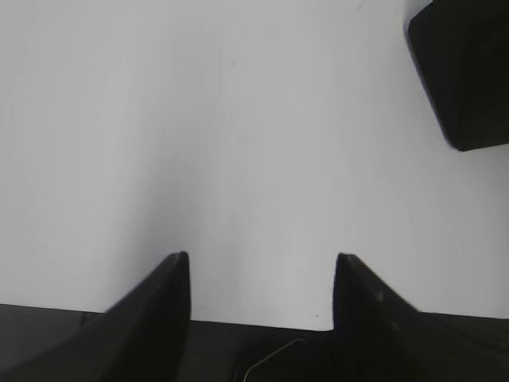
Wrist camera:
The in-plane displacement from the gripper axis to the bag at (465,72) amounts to 0.187m right and 0.037m up.
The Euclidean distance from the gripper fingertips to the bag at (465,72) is 0.331m.
